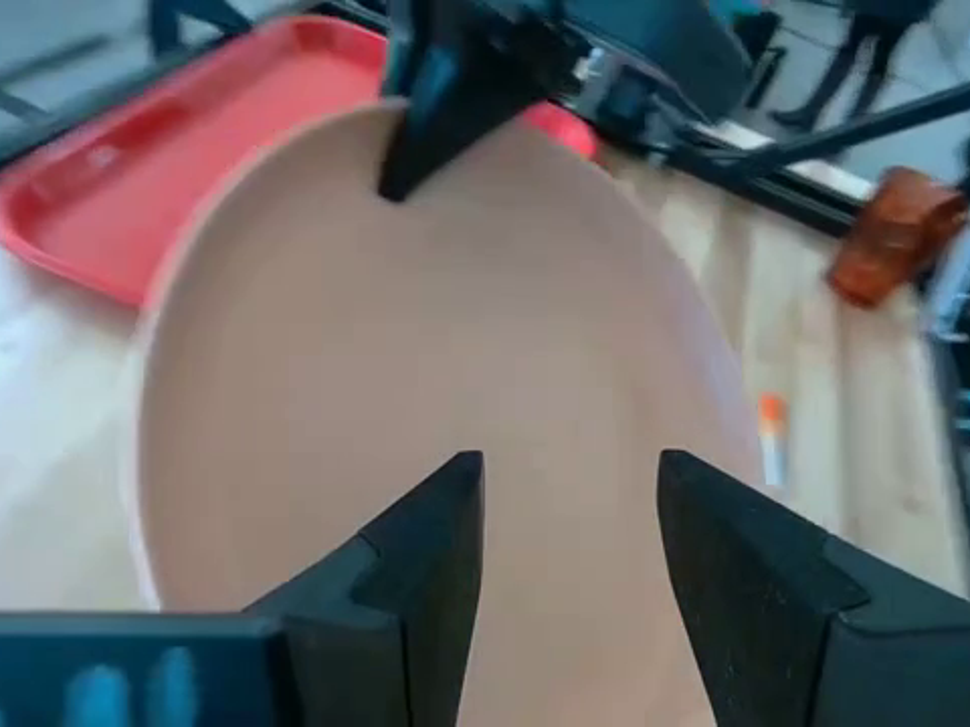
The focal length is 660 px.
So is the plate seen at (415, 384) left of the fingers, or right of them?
It's left for the plate seen at (415, 384).
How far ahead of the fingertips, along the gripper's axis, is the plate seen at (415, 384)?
It's 12.5 centimetres.
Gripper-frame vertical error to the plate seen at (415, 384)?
Shift 3.1 centimetres down.
